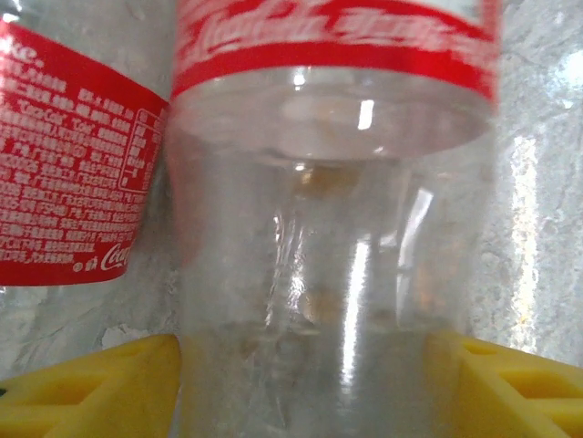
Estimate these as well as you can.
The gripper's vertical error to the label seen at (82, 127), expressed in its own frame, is 58 millimeters up.
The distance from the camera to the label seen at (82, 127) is 68 millimeters.
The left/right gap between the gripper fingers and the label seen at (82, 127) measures 42 millimeters to the left.
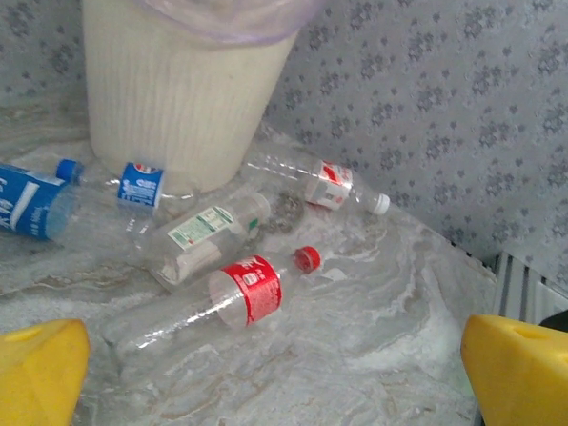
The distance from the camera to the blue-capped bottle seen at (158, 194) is 419 millimeters.
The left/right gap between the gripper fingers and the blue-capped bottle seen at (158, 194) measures 127 millimeters to the left.
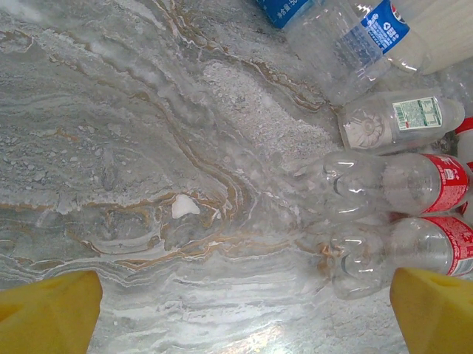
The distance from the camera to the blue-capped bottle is 283 millimeters.
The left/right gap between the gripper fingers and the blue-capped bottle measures 103 millimeters to the right.
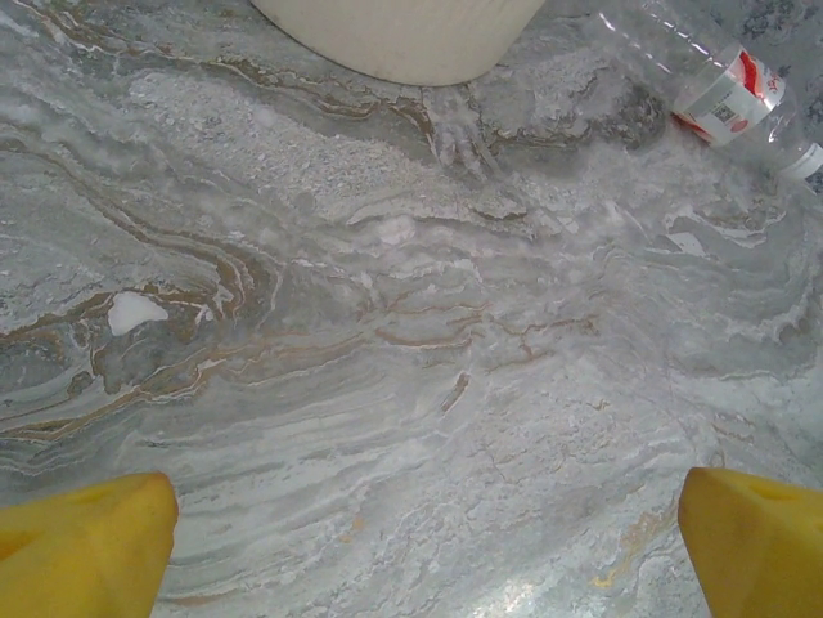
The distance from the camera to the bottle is 389 millimeters.
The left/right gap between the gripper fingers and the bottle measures 225 millimeters to the right.
